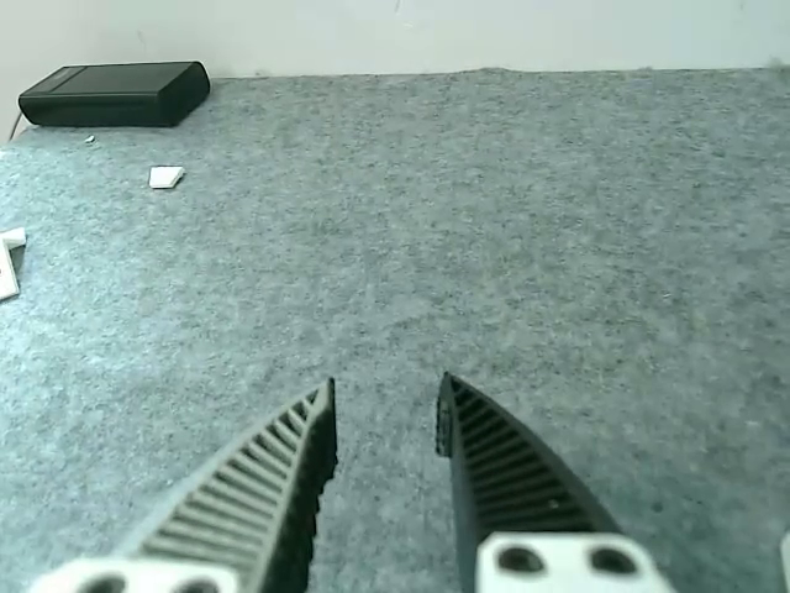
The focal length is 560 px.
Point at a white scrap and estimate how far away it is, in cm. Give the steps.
Position in the image: (164, 177)
Edges: (149, 177), (182, 177)
Size in pixels = 182 - 149 = 33 px
Actual size ≈ 2.0 cm
Depth = focal length * actual size / size in pixels = 560 * 2.0 / 33 = 33.9 cm
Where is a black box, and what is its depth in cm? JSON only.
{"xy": [117, 93], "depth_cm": 38.5}
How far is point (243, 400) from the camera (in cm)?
20.7
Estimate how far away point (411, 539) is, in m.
0.166
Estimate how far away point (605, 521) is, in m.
0.082
